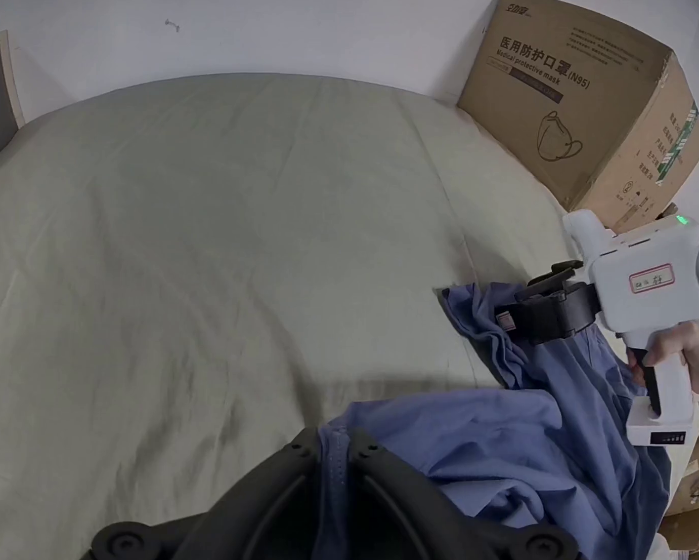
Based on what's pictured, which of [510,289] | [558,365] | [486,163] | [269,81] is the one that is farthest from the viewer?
[269,81]

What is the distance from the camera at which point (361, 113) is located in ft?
1.717

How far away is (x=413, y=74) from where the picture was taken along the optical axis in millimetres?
778

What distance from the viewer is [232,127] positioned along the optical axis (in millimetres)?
388

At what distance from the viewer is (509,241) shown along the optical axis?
1.142ft

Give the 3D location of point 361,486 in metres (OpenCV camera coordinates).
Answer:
(0.004, 0.060, 0.070)

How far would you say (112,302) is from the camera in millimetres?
177

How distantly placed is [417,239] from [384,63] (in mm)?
774

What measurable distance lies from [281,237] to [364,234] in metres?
0.081

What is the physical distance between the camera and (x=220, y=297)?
203mm

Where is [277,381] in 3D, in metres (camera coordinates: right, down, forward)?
(-0.047, 0.065, 0.175)

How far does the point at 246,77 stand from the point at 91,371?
0.765 m

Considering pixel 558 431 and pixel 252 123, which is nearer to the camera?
pixel 558 431

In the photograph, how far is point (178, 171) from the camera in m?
0.295

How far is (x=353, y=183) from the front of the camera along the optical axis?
339mm

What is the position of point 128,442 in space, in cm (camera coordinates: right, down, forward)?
(-13.8, 9.8, 12.3)

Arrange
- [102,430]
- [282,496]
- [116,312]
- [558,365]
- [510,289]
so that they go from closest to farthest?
[282,496] < [102,430] < [116,312] < [558,365] < [510,289]

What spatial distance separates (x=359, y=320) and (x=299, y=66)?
33.40 inches

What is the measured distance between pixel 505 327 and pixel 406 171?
10.21 inches

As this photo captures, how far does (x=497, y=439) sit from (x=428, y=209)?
0.870 ft

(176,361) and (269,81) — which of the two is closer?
(176,361)

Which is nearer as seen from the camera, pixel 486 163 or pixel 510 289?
pixel 510 289

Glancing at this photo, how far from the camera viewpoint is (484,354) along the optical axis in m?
0.225
